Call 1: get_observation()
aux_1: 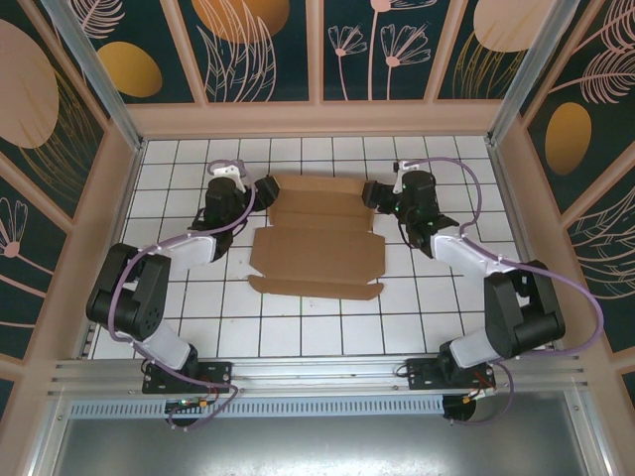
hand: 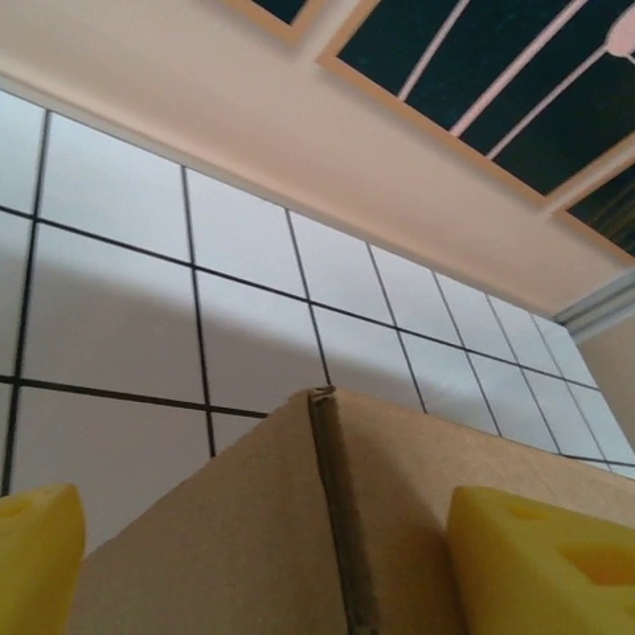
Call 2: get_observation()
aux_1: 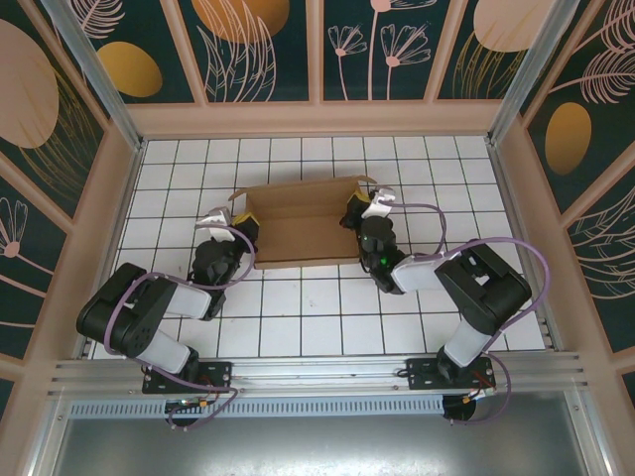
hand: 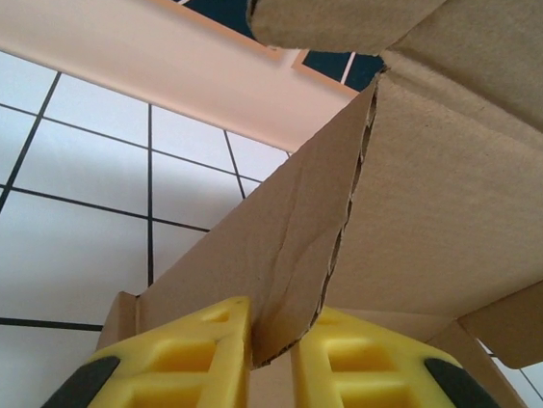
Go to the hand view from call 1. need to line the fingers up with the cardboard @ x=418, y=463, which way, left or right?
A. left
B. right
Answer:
B.
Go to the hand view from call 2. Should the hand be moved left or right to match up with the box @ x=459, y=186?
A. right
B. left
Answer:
A.
